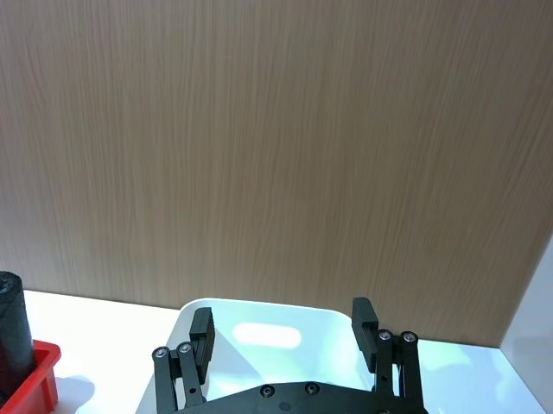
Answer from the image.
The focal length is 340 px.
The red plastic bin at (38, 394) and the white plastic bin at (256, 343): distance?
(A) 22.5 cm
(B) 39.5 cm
A
